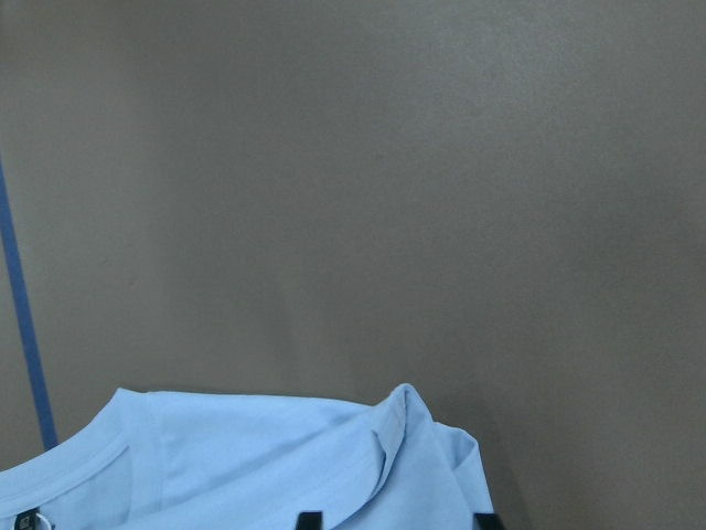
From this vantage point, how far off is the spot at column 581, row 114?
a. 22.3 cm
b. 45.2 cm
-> a. 22.3 cm
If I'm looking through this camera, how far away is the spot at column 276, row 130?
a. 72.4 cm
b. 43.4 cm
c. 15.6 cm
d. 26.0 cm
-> d. 26.0 cm
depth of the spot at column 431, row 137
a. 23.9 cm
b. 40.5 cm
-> a. 23.9 cm
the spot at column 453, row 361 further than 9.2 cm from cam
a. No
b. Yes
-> b. Yes
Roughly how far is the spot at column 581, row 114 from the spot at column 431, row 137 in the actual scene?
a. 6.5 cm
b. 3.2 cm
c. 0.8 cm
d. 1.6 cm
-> a. 6.5 cm
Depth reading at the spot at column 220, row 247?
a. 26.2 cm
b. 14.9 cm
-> a. 26.2 cm
